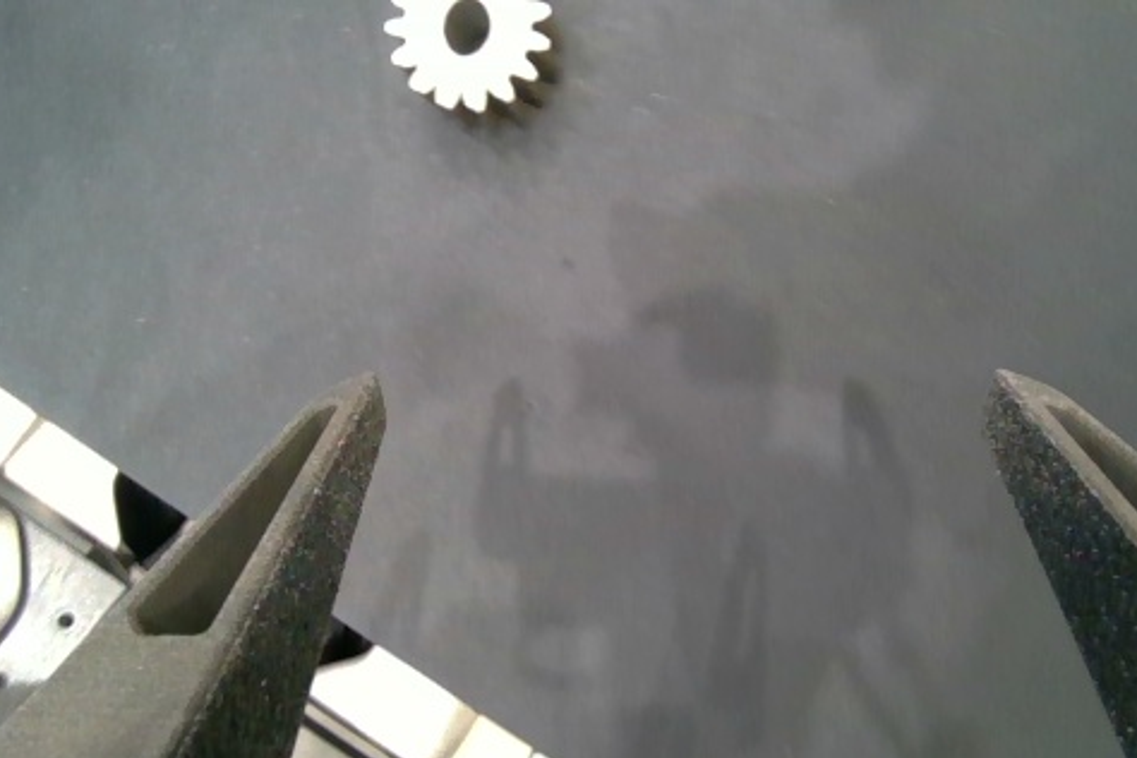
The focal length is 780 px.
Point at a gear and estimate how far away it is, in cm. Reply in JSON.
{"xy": [471, 39], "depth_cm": 21.2}
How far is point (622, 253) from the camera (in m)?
0.231
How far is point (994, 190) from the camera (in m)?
0.218
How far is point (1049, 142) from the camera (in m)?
0.215
